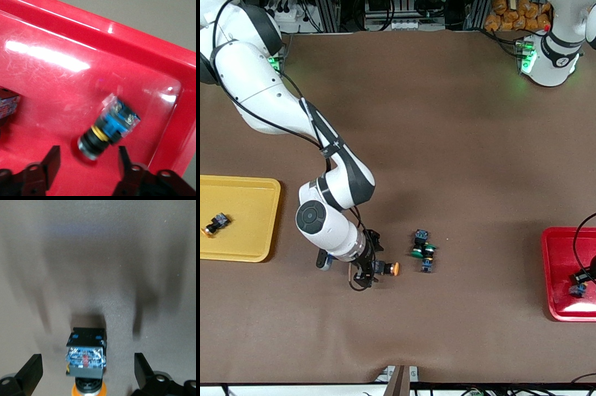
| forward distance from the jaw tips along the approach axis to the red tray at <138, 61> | 15 millimeters |
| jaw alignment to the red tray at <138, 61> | Right by 53 millimeters and up by 103 millimeters |
